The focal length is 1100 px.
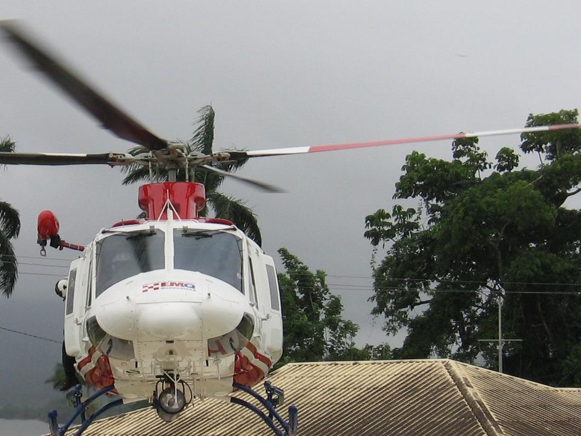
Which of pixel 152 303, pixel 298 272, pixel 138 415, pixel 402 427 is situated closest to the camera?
pixel 152 303

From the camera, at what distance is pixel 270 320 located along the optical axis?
12.6 meters

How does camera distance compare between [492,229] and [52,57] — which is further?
[492,229]

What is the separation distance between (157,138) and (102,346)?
2618 mm

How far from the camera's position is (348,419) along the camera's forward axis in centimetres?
2439

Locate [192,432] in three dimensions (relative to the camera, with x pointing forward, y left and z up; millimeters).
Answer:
(25503, 2265, -4971)

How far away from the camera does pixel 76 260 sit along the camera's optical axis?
42.3 feet

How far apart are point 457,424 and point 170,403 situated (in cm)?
1229

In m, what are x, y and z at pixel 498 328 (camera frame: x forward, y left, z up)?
(47.03, -8.85, -4.70)

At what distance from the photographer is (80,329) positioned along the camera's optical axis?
12094 millimetres

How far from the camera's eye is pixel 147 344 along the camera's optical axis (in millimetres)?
11122

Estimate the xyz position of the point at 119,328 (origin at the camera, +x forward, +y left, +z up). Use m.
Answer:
(10.84, 1.68, -1.09)

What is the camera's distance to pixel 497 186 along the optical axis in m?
46.9

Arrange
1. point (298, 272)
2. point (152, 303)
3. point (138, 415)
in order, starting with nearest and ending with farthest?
point (152, 303) → point (138, 415) → point (298, 272)

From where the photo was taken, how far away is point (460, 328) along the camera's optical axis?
160 feet

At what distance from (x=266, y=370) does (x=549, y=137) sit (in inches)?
1459

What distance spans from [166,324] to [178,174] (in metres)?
3.63

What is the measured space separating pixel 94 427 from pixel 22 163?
1688cm

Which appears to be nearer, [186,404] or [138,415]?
[186,404]

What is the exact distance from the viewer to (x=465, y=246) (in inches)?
1803

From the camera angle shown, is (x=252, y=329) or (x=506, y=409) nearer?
(x=252, y=329)

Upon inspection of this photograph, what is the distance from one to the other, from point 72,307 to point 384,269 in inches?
1452

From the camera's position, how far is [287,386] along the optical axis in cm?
2780
